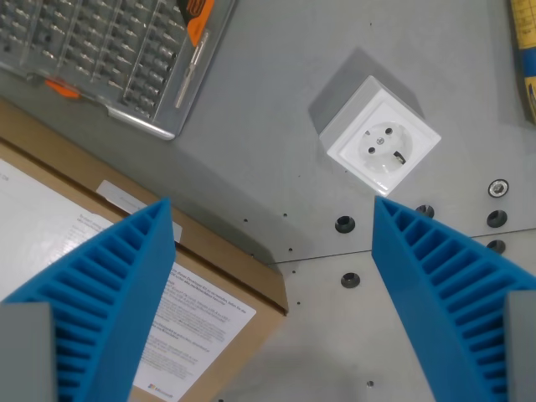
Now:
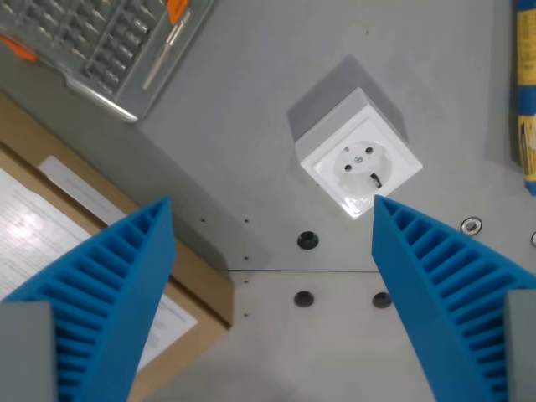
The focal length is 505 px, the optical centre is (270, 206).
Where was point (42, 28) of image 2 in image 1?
[80, 68]
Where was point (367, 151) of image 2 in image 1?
[387, 132]
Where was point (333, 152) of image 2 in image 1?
[356, 138]
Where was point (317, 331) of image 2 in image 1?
[366, 309]
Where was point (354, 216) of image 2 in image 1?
[384, 194]
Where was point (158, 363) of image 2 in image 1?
[224, 356]
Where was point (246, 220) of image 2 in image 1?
[285, 214]
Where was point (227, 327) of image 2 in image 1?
[284, 314]
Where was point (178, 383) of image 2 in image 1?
[244, 376]
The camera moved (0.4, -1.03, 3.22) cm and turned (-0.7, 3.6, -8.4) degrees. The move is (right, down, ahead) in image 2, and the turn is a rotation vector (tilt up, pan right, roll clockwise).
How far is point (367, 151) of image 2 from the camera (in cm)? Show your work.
Same point in image 1: (387, 132)
Lens distortion: small
Without the rotation = (387, 132) rotated by (0.7, -3.6, 8.4) degrees = (364, 142)
Disparity in y = 142 − 151 = -9 px, too small to triangulate
Depth ≈ 35.7 cm
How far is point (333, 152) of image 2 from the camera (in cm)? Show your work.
Same point in image 1: (356, 138)
Lens distortion: small
Without the rotation = (356, 138) rotated by (0.7, -3.6, 8.4) degrees = (333, 143)
Disparity in y = 143 − 152 = -9 px, too small to triangulate
Depth ≈ 34.6 cm
